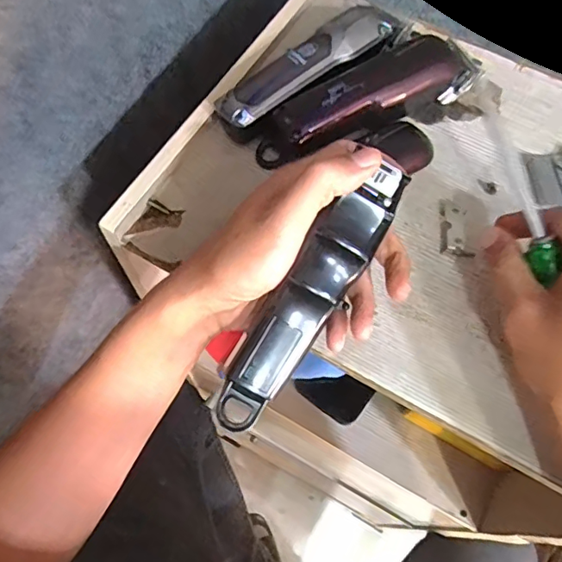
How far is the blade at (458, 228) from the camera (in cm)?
36.6
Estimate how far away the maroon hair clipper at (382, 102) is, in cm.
39.1
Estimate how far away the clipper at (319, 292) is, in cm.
30.5
